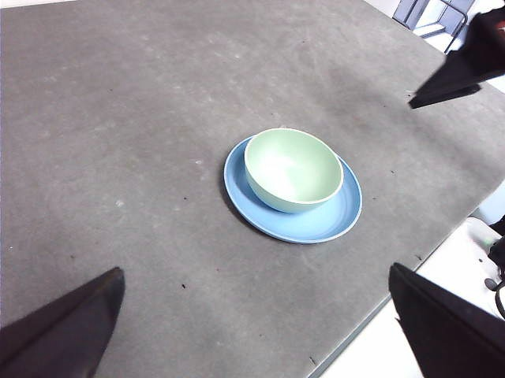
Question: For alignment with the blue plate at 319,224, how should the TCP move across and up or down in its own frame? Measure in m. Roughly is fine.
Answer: 0.08 m to the right, then 0.15 m down

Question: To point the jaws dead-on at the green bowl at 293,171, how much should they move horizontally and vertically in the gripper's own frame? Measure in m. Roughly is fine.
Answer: 0.05 m to the right, then 0.09 m down

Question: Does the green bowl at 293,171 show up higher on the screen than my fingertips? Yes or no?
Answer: yes

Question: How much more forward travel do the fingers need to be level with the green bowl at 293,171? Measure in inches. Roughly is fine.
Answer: 16 in

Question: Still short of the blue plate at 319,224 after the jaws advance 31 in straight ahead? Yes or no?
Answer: no

